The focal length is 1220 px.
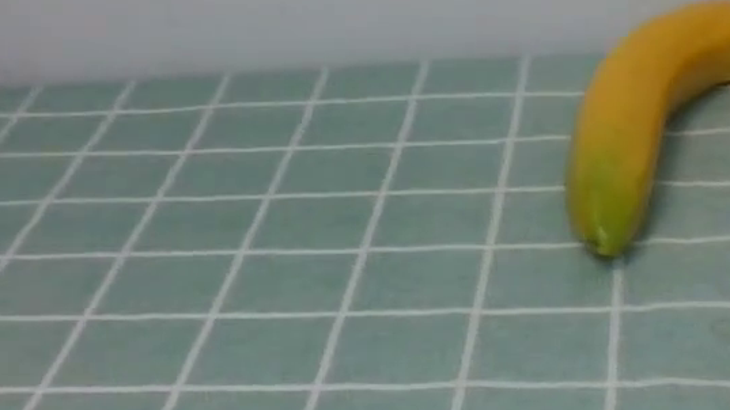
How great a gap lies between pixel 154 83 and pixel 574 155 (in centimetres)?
25.7

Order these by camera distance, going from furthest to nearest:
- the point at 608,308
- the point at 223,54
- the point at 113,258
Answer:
the point at 223,54 > the point at 113,258 > the point at 608,308

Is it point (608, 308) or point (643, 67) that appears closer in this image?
point (608, 308)

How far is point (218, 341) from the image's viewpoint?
1.411 ft

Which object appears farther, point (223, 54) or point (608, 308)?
point (223, 54)

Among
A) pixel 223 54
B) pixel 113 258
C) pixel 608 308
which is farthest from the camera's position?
pixel 223 54

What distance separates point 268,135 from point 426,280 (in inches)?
5.83

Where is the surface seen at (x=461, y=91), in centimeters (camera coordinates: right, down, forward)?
(4.5, -5.2, 57.5)

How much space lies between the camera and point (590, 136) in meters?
0.45

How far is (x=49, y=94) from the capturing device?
63.5 centimetres

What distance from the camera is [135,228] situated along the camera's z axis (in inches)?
19.97

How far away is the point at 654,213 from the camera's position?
46.2 cm

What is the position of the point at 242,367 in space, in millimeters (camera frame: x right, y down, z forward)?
(-41, 55, 414)

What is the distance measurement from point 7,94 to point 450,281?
0.30 meters

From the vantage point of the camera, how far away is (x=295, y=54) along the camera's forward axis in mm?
624

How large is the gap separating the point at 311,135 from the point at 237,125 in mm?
39

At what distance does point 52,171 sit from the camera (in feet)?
1.84

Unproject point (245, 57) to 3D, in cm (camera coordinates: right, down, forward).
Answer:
(-5.9, -7.3, 63.0)

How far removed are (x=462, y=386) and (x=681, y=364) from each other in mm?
70

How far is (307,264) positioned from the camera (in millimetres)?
466

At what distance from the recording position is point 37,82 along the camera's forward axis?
65.1 cm

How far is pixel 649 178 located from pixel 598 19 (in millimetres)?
160

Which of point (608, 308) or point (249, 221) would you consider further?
point (249, 221)
